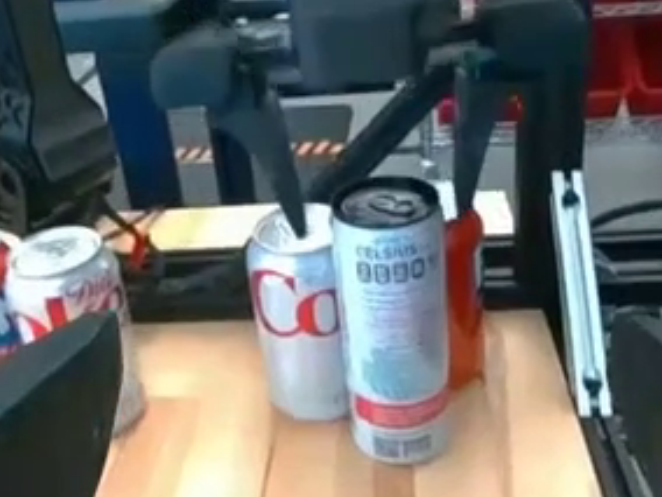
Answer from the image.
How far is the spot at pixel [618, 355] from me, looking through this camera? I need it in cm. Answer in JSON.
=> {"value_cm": 11}
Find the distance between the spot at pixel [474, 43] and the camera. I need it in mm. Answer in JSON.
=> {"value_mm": 336}
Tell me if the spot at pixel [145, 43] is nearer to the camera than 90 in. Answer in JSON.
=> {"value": true}
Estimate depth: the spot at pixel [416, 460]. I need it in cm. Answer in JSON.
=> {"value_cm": 43}
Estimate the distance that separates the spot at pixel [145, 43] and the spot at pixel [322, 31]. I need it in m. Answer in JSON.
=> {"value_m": 0.68}
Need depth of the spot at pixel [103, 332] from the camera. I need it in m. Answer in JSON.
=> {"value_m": 0.10}
